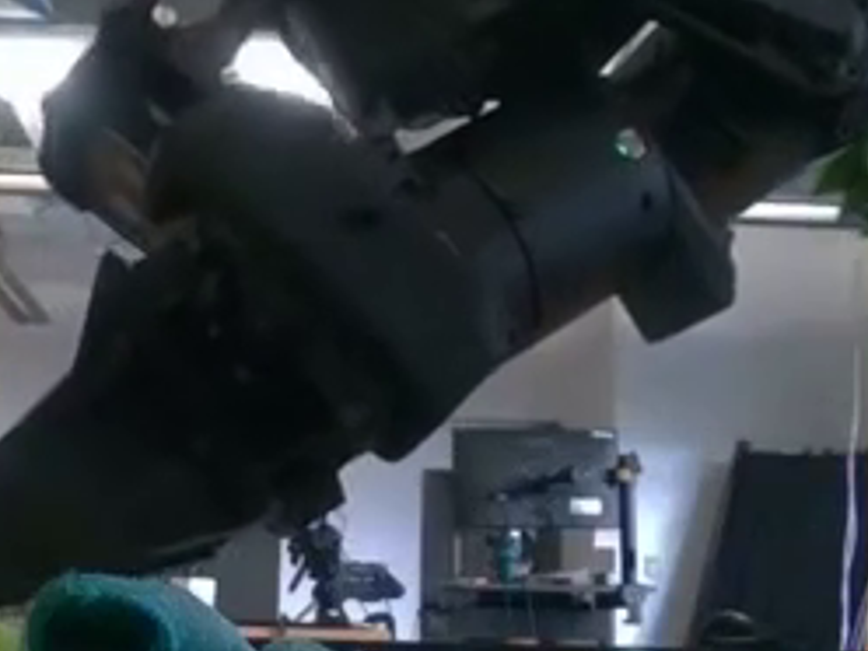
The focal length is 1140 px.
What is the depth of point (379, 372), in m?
0.17
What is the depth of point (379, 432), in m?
0.18
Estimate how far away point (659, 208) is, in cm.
27.8
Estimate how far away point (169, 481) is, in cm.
22.5
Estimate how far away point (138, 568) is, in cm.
27.3
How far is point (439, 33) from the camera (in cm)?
26.6
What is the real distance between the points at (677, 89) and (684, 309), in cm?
5.5
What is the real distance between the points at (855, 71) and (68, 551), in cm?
21.5
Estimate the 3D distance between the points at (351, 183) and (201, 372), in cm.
5.1
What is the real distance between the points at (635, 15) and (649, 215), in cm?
4.6
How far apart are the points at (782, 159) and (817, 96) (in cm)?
1.8
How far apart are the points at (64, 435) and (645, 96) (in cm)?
18.3
